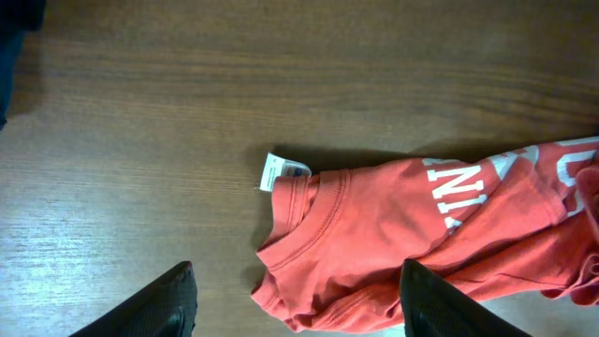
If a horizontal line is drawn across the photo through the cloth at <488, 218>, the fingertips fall below it.
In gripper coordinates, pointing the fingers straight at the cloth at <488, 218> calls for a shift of 15.2 centimeters to the right and 7.1 centimeters down.
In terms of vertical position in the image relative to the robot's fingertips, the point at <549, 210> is further up.
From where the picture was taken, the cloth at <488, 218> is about 24.3 centimeters away.
